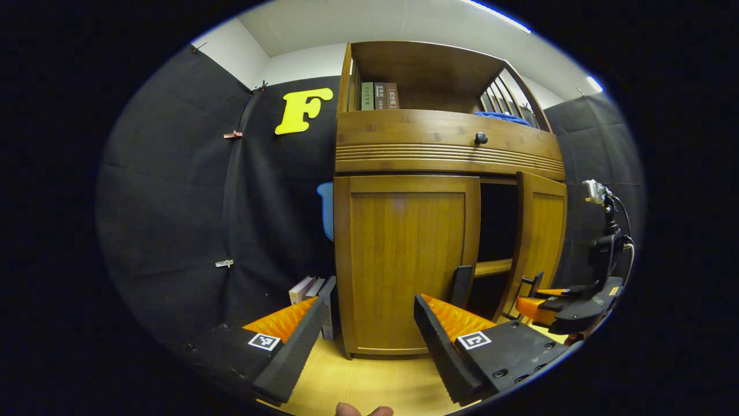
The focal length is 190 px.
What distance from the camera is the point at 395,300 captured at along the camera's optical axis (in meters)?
0.341

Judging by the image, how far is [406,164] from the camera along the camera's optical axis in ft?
1.051

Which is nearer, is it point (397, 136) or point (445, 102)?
point (397, 136)

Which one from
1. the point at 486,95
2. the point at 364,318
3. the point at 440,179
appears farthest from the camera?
the point at 486,95

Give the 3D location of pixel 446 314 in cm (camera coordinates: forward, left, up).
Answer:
(10.3, -5.6, -8.2)

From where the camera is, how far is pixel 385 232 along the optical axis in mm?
334

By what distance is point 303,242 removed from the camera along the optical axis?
796 millimetres

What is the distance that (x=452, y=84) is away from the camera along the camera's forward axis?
0.580 meters

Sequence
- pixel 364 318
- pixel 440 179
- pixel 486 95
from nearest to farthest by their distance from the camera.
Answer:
pixel 440 179
pixel 364 318
pixel 486 95

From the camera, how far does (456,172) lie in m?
0.315

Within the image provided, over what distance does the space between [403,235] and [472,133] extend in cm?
27.6

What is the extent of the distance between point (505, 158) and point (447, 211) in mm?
187

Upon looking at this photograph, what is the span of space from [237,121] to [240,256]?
32.92 inches

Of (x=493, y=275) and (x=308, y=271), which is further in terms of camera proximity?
(x=308, y=271)

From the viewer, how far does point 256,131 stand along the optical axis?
0.763m

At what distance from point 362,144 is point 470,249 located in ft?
1.025

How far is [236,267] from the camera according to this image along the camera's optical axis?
0.742 metres

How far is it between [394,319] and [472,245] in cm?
24.7

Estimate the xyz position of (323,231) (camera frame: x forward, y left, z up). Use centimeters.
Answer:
(79.1, 19.2, -9.9)

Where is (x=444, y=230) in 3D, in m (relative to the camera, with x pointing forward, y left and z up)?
(0.323, -0.144, -0.040)

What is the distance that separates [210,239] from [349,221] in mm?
774

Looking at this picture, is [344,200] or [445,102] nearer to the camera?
[344,200]

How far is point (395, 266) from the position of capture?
336mm
